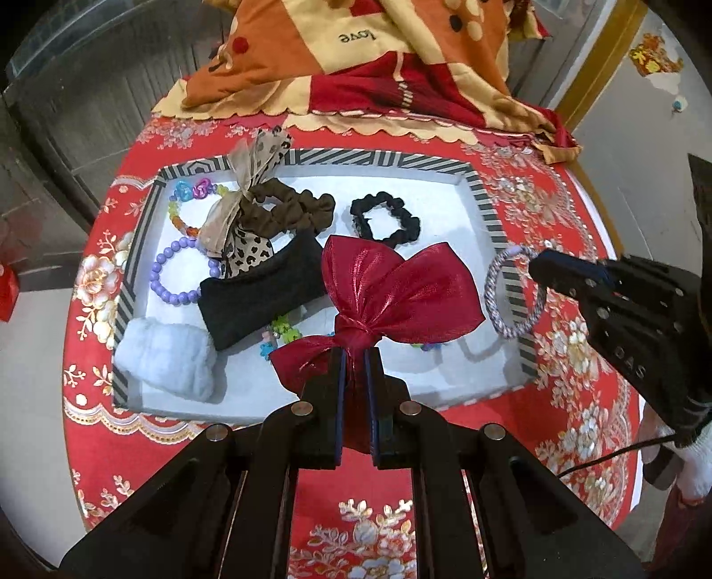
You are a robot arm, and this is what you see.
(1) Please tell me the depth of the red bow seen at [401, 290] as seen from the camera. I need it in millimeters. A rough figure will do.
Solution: 125 mm.
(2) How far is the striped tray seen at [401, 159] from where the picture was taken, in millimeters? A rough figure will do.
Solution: 250 mm.
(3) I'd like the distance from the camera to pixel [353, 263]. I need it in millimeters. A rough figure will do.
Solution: 133 mm.
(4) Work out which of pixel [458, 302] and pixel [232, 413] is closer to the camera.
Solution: Pixel [458, 302].
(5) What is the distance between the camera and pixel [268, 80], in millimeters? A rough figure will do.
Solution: 291 mm.
